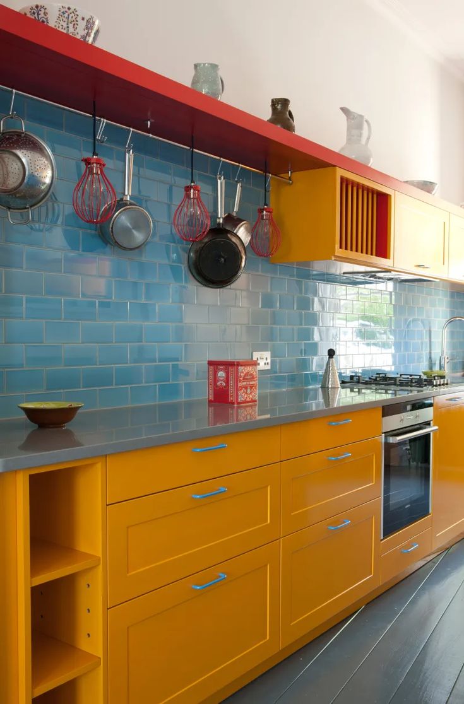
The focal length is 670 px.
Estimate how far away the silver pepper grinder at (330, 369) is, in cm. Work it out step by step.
Opposite edges: (330, 348), (330, 389)
True span ≈ 21.9 cm
Span in the image = 389 - 348 = 41 px
Depth = focal length · true span / span in the image = 670 · 21.9 / 41 = 357.9 cm
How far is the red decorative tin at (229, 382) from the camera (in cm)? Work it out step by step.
Opposite edges: (207, 382), (258, 382)
True span ≈ 20.6 cm
Span in the image = 258 - 207 = 51 px
Depth = focal length · true span / span in the image = 670 · 20.6 / 51 = 270.6 cm
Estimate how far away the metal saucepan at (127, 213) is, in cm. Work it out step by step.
Opposite edges: (132, 148), (102, 238)
True span ≈ 34.8 cm
Span in the image = √((132 - 102)² + (238 - 148)²) = 95 px
Depth = focal length · true span / span in the image = 670 · 34.8 / 95 = 245.4 cm
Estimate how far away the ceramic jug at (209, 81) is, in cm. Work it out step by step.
Opposite edges: (209, 62), (209, 96)
True span ≈ 13.4 cm
Span in the image = 96 - 62 = 34 px
Depth = focal length · true span / span in the image = 670 · 13.4 / 34 = 264.1 cm
